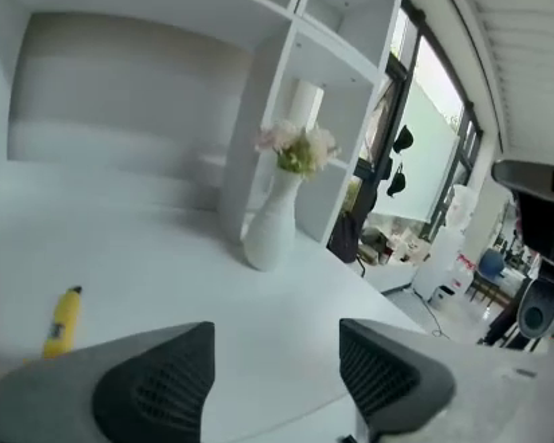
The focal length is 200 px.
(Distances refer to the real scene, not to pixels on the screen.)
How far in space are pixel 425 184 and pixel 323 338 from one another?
2.563 meters

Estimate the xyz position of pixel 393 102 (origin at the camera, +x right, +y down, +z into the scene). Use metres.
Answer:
(0.887, -0.909, 1.290)

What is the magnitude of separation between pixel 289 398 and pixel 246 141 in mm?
477

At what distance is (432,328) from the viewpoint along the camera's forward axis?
1623 mm

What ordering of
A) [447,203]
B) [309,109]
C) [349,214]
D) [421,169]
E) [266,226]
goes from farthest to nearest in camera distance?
[447,203]
[421,169]
[349,214]
[309,109]
[266,226]

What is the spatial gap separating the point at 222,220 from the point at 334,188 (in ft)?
1.108

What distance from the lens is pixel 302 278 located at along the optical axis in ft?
1.372

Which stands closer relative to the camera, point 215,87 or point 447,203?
point 215,87

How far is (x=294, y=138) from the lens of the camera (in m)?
0.301

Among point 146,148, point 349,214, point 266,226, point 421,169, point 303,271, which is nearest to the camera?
point 266,226

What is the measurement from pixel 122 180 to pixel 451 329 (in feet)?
9.729

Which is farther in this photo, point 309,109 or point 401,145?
point 401,145

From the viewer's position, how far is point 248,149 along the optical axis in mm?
433

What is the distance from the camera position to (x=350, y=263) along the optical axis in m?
1.465

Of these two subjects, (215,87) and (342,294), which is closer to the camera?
(342,294)

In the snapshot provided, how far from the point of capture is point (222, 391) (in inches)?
6.59

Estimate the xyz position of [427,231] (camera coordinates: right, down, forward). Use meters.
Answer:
(2.169, 0.140, 2.527)

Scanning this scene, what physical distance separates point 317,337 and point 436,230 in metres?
3.106

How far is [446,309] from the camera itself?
1983 millimetres

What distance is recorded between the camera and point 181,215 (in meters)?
0.535

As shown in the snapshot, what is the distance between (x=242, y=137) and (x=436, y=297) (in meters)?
2.705

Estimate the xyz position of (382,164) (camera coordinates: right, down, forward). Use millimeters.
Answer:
(818, -444, 1432)

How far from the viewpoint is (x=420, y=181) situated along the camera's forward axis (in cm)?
199.3
